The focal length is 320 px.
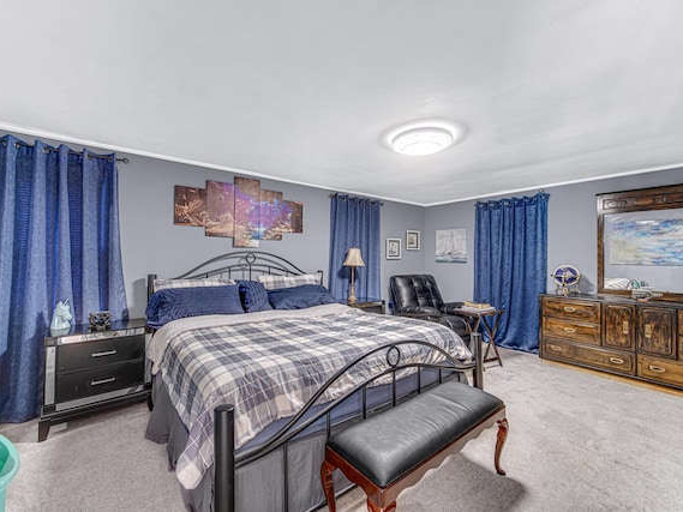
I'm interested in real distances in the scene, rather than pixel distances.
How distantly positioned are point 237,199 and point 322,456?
3.02 meters

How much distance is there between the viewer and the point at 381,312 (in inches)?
181

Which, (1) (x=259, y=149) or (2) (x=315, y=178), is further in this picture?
(2) (x=315, y=178)

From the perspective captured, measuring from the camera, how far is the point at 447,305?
480cm

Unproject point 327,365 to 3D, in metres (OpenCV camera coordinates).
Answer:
(-0.08, 0.61, 1.82)

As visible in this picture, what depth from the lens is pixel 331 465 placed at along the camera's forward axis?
1.56m

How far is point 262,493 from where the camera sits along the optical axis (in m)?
1.50

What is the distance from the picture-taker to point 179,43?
1573 millimetres

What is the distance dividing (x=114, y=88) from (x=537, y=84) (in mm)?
2558

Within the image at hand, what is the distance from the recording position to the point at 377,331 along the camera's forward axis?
8.23ft

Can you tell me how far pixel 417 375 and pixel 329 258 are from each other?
8.92 feet

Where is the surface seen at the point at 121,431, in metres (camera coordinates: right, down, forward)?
(-1.69, 1.35, 2.47)

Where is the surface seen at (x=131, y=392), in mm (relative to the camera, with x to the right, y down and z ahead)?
(-1774, 1154, 2713)

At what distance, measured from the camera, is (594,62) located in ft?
5.60

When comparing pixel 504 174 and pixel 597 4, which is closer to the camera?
pixel 597 4

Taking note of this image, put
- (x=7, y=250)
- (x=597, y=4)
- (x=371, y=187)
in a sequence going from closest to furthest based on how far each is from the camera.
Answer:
1. (x=597, y=4)
2. (x=7, y=250)
3. (x=371, y=187)

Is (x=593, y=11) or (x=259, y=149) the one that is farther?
(x=259, y=149)

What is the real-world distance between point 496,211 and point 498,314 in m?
1.63

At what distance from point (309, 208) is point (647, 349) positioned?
4153 millimetres

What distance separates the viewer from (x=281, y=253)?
4.26 meters

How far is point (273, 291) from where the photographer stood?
3.61m

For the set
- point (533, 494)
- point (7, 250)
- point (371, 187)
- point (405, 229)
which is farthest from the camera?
point (405, 229)

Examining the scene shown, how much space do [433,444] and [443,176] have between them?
331 centimetres
